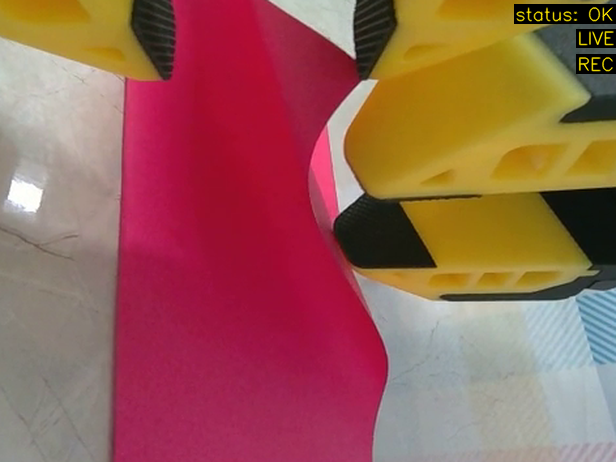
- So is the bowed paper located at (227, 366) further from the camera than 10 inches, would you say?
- no
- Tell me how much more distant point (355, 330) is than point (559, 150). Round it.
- 3 inches
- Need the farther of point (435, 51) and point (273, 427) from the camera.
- point (273, 427)
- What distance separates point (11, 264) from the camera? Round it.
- 3 inches
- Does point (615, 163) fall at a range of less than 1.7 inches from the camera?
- no
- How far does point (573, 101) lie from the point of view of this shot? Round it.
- 3 inches
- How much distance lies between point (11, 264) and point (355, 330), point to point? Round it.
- 5 inches
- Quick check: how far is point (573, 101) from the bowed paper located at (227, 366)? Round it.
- 3 inches
